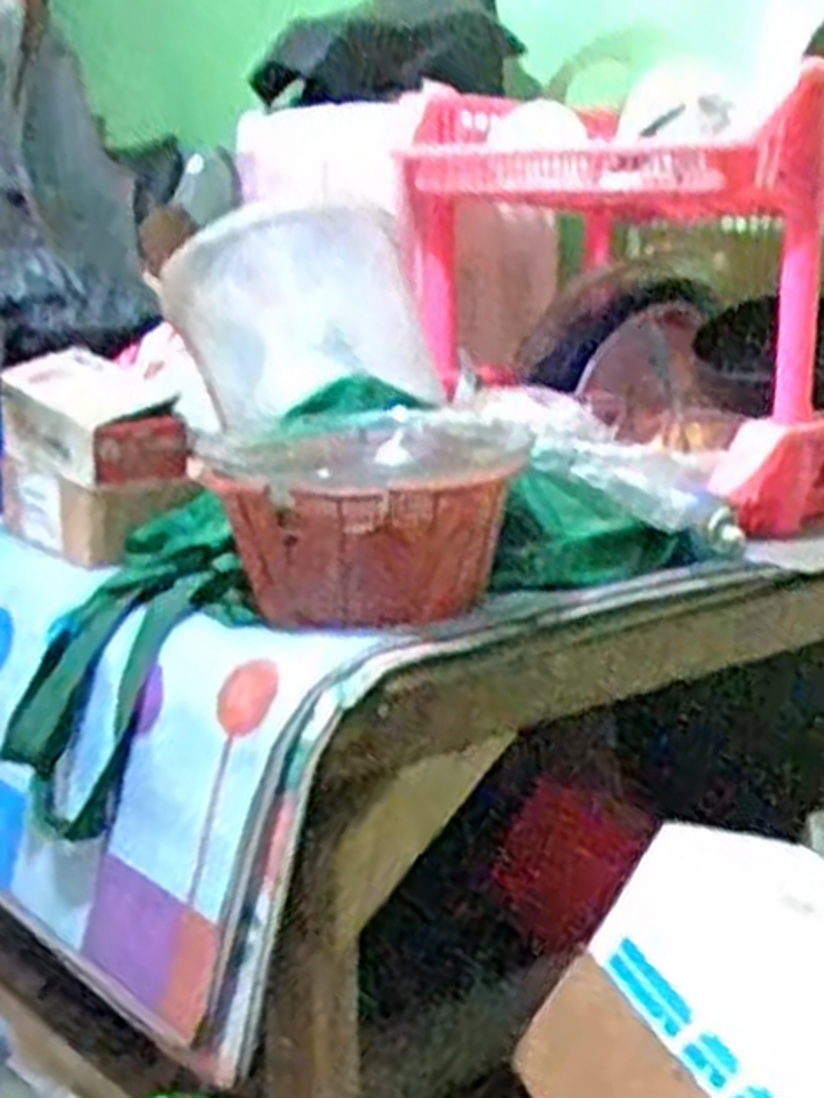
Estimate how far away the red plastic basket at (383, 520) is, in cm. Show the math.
Opposite edges: (192, 471), (530, 453)
Real size ≈ 21.6 cm
Size in the image = √((530 − 192)² + (471 − 453)²) = 338 px
Focal length ≈ 1370 px
Depth = focal length × real size ÷ size in the image = 1370 × 21.6 ÷ 338 = 87.6 cm
